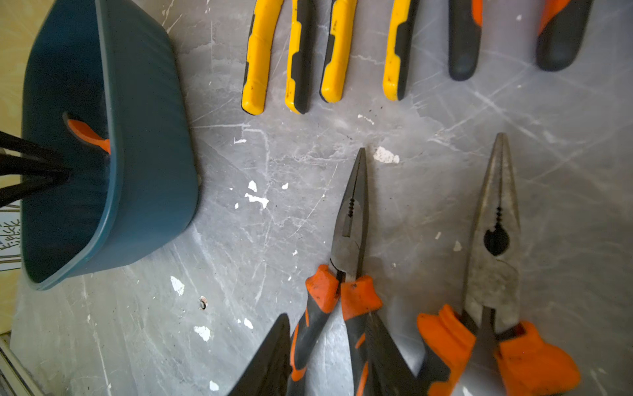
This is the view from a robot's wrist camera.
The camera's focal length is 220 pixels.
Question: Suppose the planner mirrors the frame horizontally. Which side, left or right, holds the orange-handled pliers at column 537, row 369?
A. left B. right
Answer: A

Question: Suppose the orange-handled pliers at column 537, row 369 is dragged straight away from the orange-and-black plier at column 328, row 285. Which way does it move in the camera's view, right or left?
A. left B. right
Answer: B

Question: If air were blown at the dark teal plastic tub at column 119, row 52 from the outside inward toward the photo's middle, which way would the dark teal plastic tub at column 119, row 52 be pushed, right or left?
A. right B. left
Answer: A

